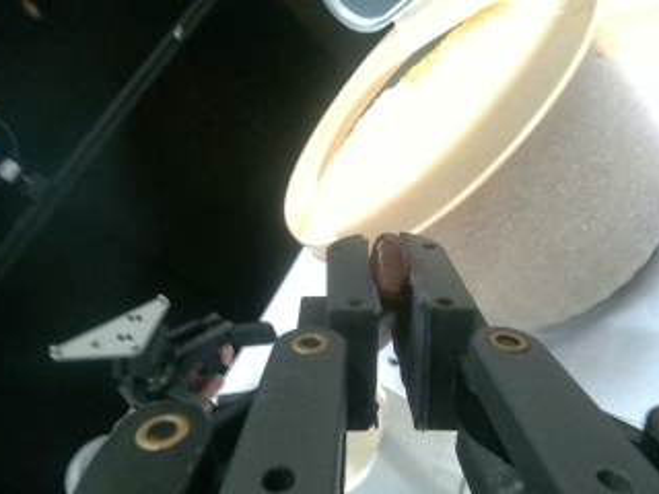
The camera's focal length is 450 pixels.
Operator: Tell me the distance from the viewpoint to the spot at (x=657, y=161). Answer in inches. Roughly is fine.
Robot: approx. 8 in
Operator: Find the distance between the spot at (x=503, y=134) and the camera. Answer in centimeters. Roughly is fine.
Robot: approx. 16 cm
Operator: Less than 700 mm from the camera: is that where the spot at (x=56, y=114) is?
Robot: no
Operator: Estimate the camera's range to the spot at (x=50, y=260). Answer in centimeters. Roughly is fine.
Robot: approx. 106 cm
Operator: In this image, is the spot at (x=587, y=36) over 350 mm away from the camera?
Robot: no
